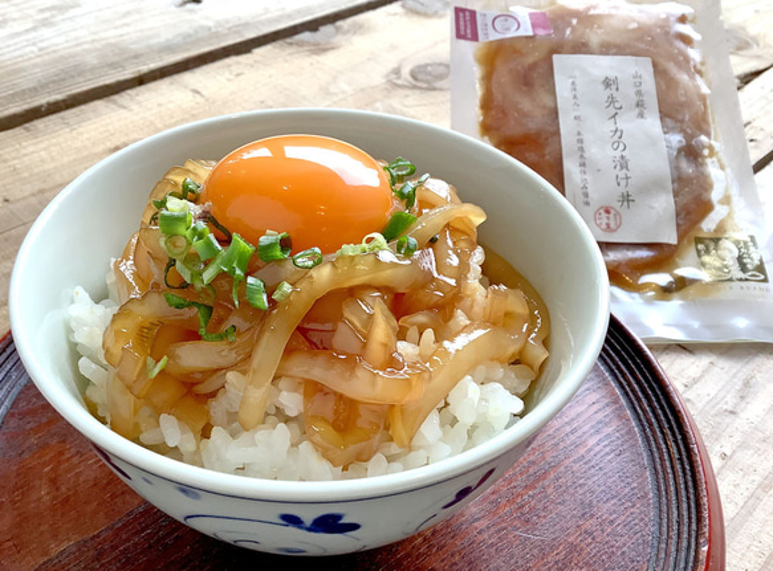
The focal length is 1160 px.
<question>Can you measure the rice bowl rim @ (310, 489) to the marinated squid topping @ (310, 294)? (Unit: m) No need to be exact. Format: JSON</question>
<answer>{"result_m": 0.05}</answer>
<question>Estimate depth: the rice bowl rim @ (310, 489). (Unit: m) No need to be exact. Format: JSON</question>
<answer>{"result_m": 0.22}</answer>
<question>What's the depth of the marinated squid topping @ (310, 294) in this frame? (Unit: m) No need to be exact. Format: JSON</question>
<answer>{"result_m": 0.25}</answer>
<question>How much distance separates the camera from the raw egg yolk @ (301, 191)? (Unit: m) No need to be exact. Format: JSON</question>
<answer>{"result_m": 0.26}</answer>
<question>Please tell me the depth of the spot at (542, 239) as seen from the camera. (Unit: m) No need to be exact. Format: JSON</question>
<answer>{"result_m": 0.29}</answer>
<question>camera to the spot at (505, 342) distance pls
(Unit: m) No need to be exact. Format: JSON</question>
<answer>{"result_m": 0.27}</answer>
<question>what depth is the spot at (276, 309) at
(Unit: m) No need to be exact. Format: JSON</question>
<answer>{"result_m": 0.25}</answer>
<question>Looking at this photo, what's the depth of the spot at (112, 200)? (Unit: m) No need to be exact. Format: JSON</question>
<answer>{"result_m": 0.29}</answer>
